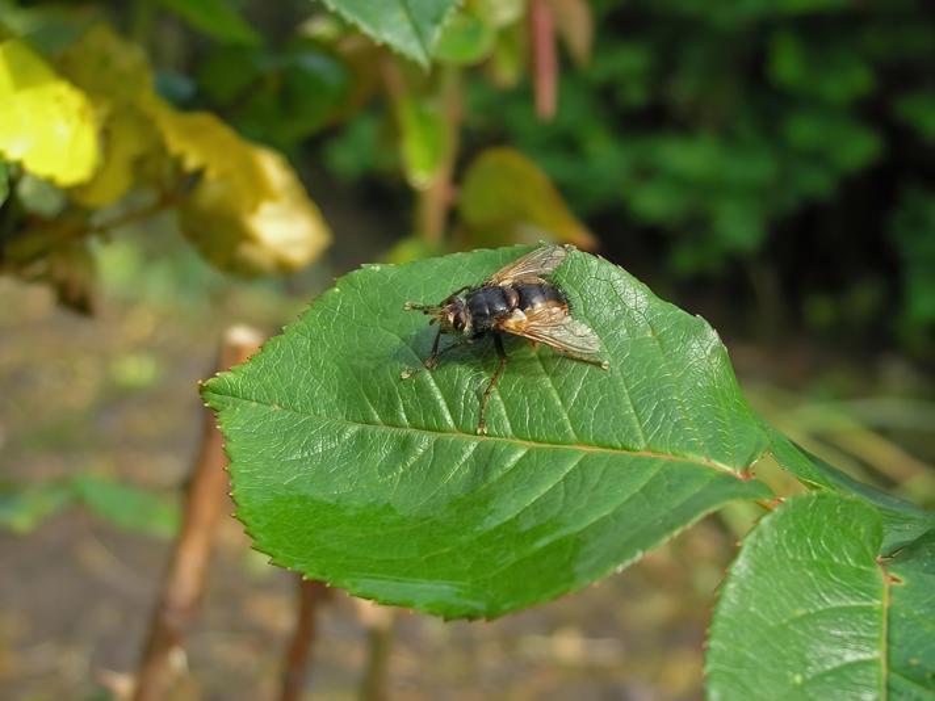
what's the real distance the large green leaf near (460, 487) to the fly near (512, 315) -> about 0.033 m
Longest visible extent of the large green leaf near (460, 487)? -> about 0.043 m
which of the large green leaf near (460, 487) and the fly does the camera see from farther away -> the fly
